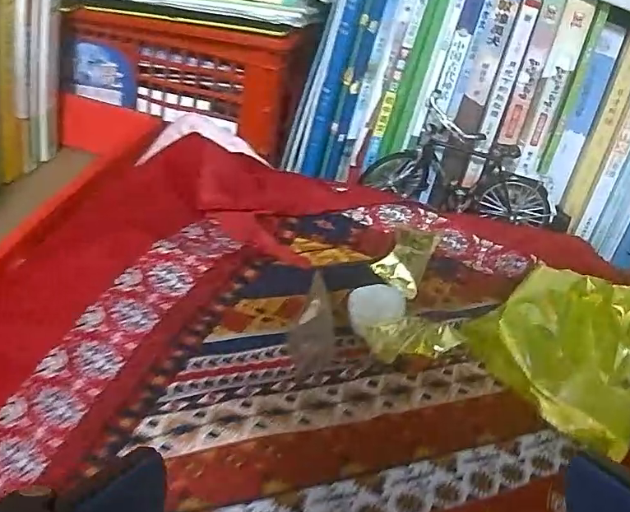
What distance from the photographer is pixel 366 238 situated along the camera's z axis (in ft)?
1.596

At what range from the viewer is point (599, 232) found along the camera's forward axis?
52.7 centimetres

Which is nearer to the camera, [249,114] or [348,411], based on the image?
[348,411]

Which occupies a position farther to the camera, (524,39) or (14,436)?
(524,39)

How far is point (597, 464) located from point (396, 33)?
1.324 ft

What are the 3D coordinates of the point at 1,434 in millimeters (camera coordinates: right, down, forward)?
(-166, 89, 283)

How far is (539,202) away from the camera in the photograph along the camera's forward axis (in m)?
0.506

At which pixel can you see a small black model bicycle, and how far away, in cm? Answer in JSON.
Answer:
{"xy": [456, 180], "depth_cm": 51.8}

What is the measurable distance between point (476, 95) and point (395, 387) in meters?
0.257

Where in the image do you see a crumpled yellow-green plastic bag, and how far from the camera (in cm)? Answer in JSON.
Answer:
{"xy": [572, 352], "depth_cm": 38.4}

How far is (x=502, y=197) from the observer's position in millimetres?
511

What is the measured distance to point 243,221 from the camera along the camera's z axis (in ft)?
1.506

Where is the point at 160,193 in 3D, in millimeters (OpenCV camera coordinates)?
(-112, -47, 440)

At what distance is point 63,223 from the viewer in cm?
39.9

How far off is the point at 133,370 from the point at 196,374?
3.8cm

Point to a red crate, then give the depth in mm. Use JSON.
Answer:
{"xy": [184, 73], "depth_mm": 498}

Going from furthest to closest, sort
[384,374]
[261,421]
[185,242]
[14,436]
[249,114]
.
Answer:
[249,114] > [185,242] > [384,374] > [261,421] > [14,436]

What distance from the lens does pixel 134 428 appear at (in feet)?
1.044

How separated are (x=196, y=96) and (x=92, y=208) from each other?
0.147 meters

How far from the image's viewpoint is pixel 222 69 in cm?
48.5

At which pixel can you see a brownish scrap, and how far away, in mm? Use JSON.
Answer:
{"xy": [312, 332], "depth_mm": 384}
